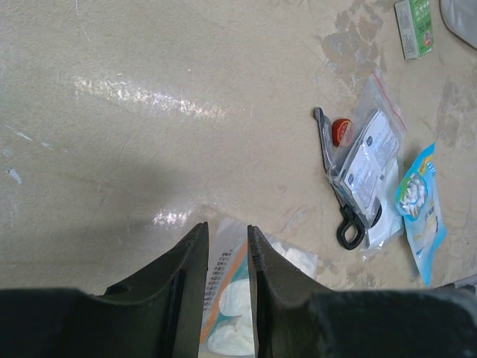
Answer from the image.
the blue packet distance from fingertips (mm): 270
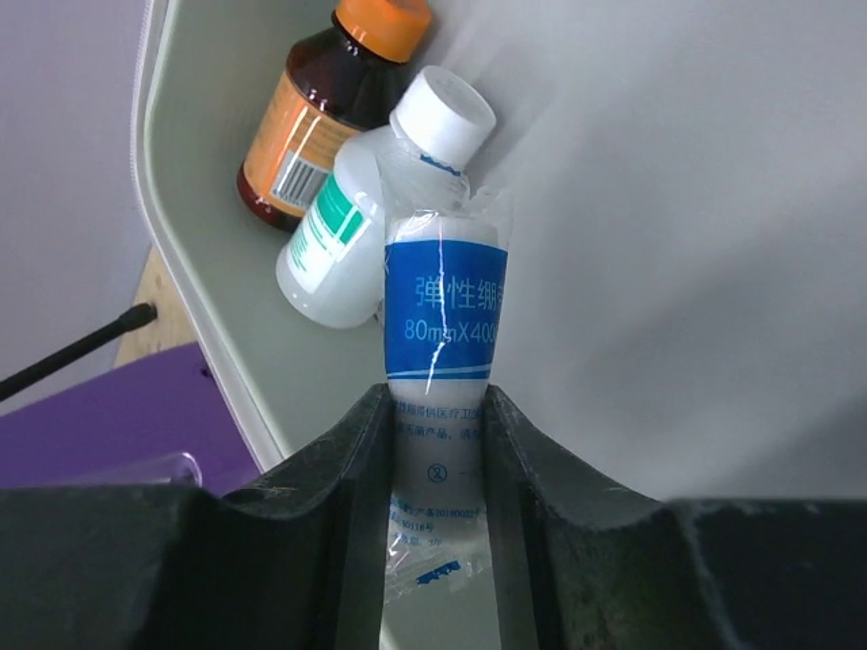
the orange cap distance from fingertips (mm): 122
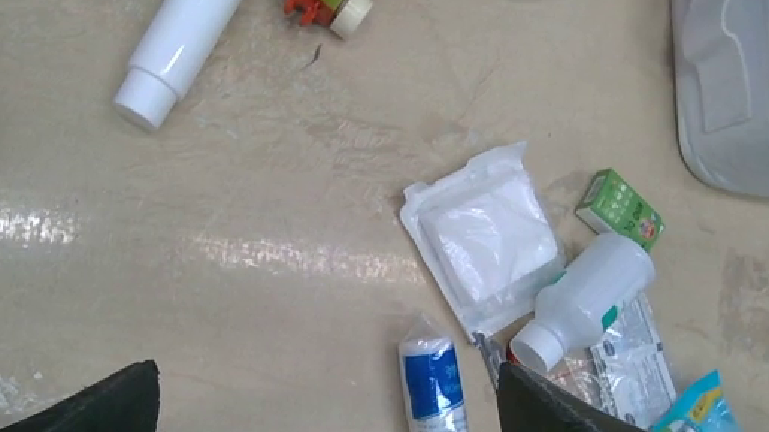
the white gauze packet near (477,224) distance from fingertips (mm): 221
